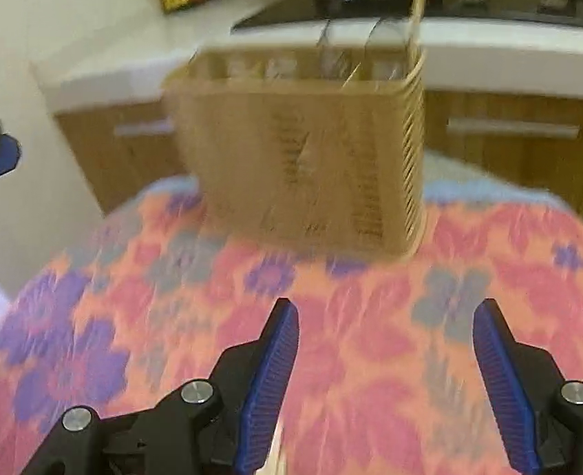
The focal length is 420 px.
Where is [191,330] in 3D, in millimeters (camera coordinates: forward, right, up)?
(306, -76, -69)

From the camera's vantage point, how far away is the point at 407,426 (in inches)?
8.63

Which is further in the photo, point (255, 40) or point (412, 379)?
point (255, 40)

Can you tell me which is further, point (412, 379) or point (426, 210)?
point (426, 210)

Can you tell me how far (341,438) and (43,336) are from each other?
0.277m

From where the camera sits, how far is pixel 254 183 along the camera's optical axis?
309 millimetres

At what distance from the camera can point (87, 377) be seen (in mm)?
292

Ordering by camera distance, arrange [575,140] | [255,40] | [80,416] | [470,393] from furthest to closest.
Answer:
[255,40] → [575,140] → [470,393] → [80,416]

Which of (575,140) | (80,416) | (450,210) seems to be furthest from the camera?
(575,140)

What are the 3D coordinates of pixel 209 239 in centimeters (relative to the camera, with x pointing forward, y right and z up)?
(37.5, -7.4, -0.2)

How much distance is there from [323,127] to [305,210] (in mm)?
76

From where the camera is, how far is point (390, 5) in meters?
0.477

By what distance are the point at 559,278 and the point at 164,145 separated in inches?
20.85

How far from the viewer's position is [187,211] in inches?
16.25

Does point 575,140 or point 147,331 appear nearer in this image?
point 147,331

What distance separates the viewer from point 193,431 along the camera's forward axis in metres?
0.072

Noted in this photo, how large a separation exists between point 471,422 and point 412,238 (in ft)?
0.479

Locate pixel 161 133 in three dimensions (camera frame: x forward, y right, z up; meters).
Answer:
(0.574, -0.191, 0.142)

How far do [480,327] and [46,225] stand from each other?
0.723 metres

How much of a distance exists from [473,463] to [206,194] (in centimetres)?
28.3

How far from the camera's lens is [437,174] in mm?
375

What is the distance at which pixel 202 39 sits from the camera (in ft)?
1.719

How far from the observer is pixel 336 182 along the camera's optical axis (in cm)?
27.4
